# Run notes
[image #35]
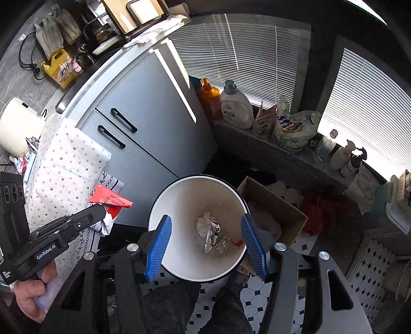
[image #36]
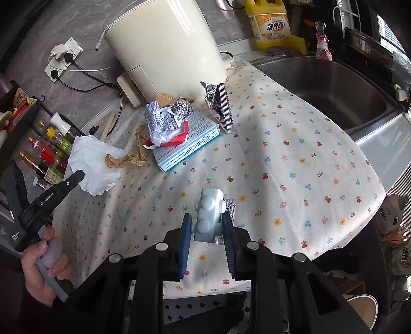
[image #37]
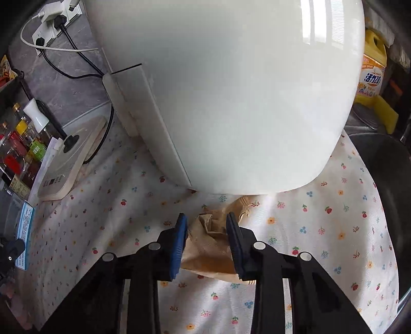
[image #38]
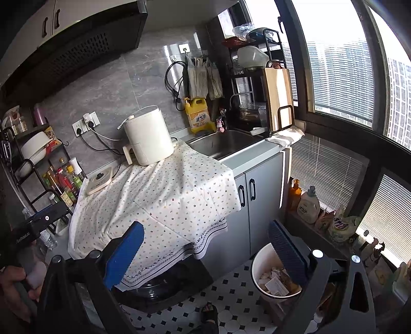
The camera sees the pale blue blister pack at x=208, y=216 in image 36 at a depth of 0.110 m.
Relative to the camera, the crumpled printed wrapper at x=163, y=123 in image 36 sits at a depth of 0.203 m.
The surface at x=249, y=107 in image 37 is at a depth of 0.070 m.
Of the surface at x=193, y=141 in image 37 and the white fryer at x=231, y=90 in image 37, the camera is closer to the white fryer at x=231, y=90 in image 37.
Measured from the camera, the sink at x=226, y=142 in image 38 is 0.968 m away.
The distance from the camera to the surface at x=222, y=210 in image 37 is 0.145 m.
